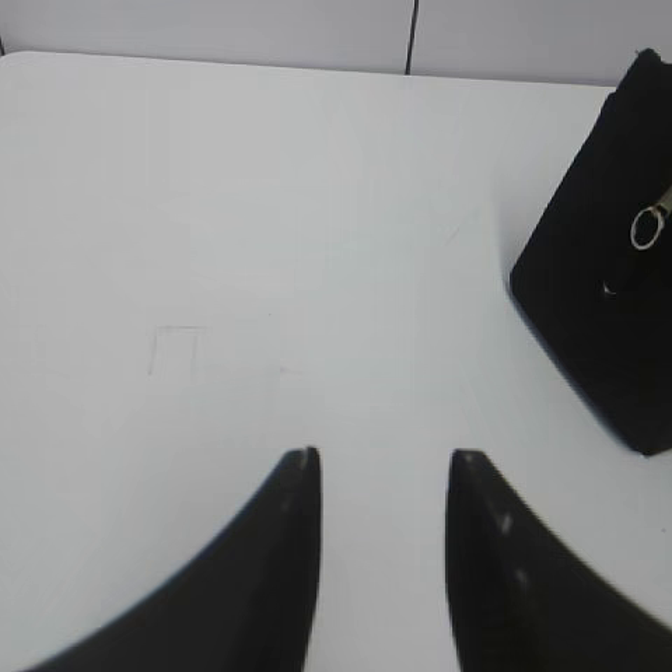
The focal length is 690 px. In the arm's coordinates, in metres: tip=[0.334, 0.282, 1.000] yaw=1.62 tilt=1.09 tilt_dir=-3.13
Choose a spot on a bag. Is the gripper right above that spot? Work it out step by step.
Bag: at (654, 279)
Going straight down, the gripper lands: below the picture
Error right in the picture: about 0.144 m
Error up in the picture: about 0.187 m
Picture right, in the arm's axes = (cos(yaw), sin(yaw)) = (cos(1.62), sin(1.62)) = (-0.049, 0.999)
Picture up, in the arm's axes = (-sin(yaw), cos(yaw)) = (-0.999, -0.049)
Move = error right * picture right + error up * picture up = 0.144 * (-0.049, 0.999) + 0.187 * (-0.999, -0.049) = (-0.194, 0.135) m
Target = tip + move = (0.334, 0.282) + (-0.194, 0.135) = (0.140, 0.417) m
Length of the move = sqrt((-0.194)^2 + 0.135^2) = 0.236 m
Lined up (within 0.02 m)? 0.236 >= 0.02, so no
